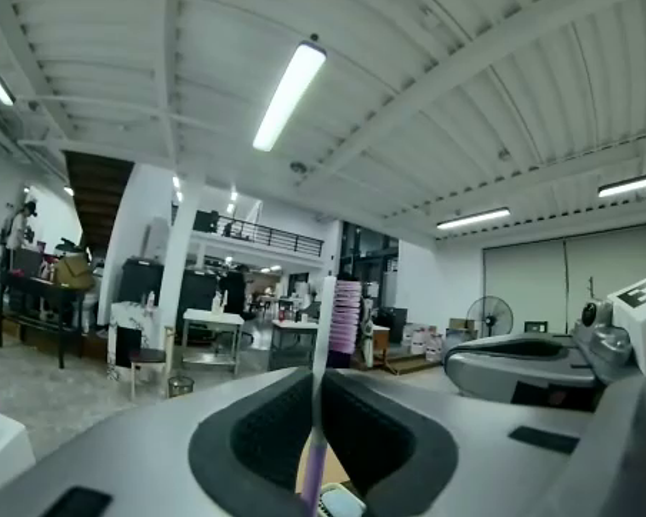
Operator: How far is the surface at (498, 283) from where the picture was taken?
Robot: 12.8 feet.
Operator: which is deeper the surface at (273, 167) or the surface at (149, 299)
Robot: The surface at (273, 167).
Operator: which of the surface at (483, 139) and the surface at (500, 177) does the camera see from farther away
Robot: The surface at (500, 177).
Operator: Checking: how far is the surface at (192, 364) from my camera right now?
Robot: 7.8 feet.
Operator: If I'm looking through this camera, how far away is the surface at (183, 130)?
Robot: 6.9 feet.
